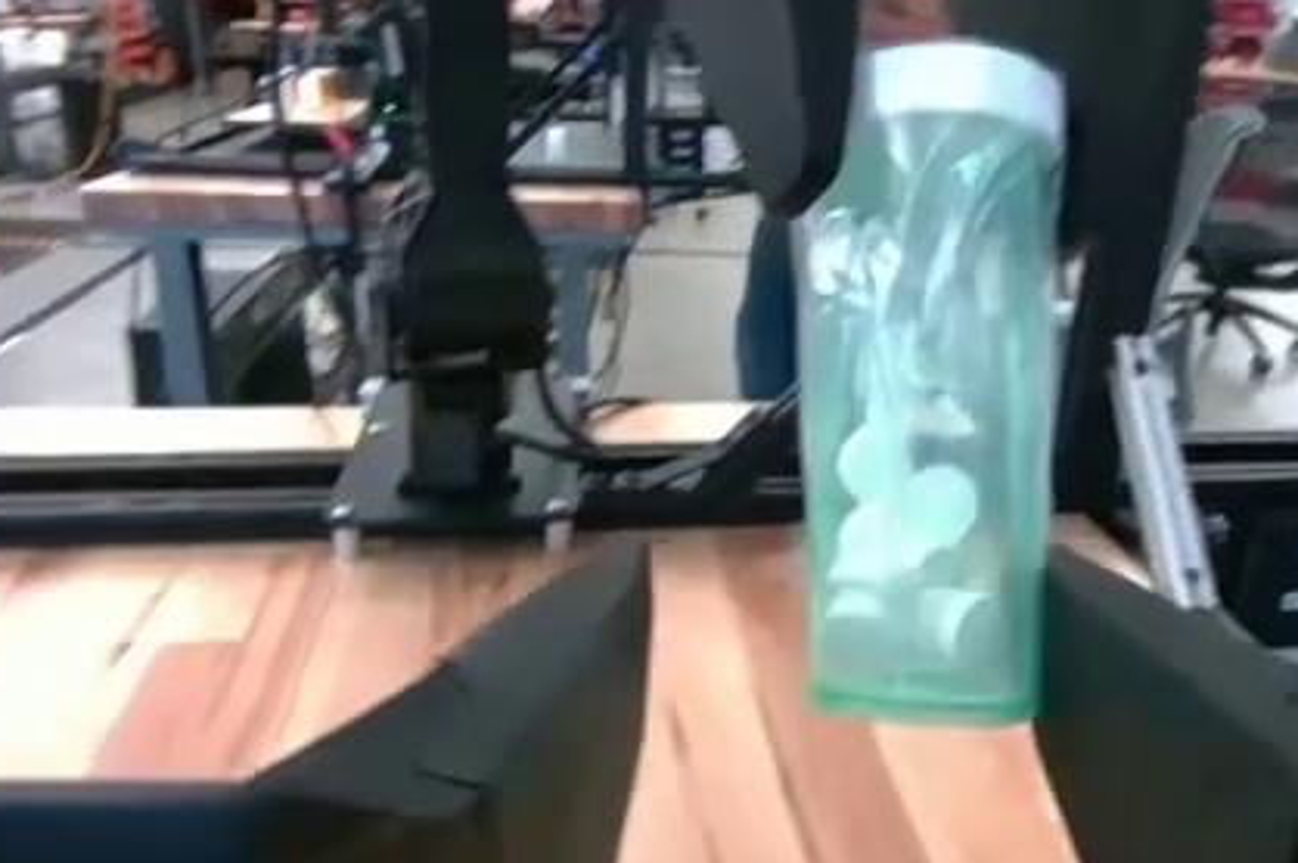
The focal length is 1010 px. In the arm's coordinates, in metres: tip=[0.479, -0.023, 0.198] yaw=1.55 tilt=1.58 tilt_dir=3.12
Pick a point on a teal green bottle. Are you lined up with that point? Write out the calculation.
Teal green bottle: pixel (926, 231)
Going straight down, the gripper lands at: (851, 590)
Error right in the picture ≈ 0.005 m
Error up in the picture ≈ 0.001 m
Picture right, in the arm's axes = (cos(yaw), sin(yaw)) = (cos(1.55), sin(1.55)) = (0.021, 1.000)
Picture up, in the arm's axes = (-sin(yaw), cos(yaw)) = (-1.000, 0.021)
Move = error right × picture right + error up × picture up = 0.005 × (0.021, 1.000) + 0.001 × (-1.000, 0.021) = (-0.001, 0.005) m
Target = tip + move = (0.479, -0.023) + (-0.001, 0.005) = (0.478, -0.018) m
Distance to move = √((-0.001)² + 0.005²) = 0.005 m
Lined up (within 0.02 m)? 0.005 < 0.02, so yes
